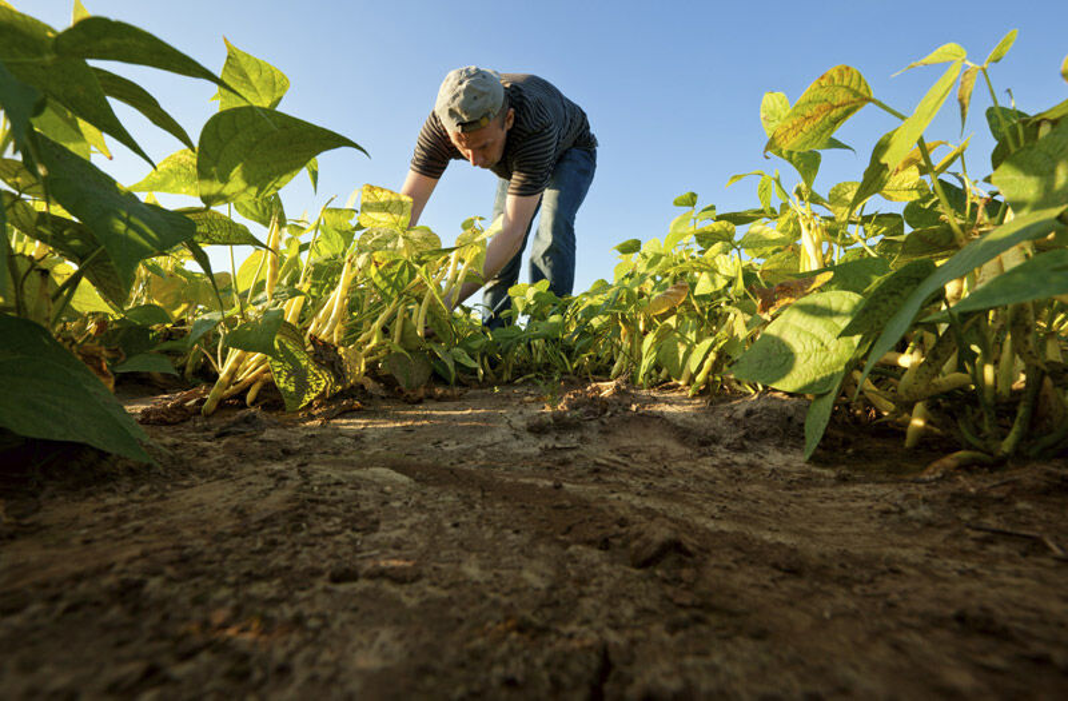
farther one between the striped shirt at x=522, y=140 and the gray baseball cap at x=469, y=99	the striped shirt
